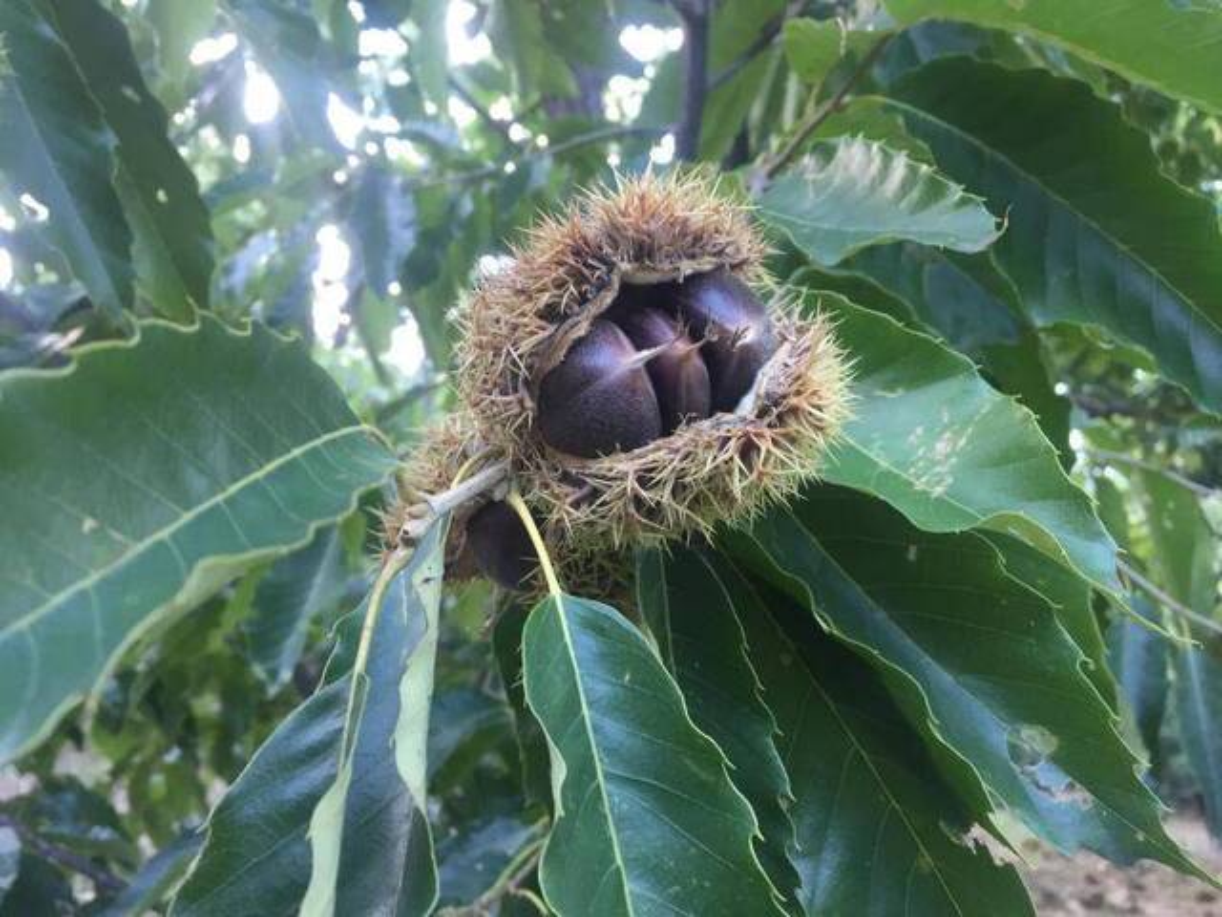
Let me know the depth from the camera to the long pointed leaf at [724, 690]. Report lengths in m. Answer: 0.364
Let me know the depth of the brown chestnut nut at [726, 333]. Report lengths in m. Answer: 0.363
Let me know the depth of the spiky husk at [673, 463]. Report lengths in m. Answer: 0.346
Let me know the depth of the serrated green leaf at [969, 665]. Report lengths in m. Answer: 0.369
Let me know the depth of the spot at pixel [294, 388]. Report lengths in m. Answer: 0.337
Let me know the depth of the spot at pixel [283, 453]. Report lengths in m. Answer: 0.328
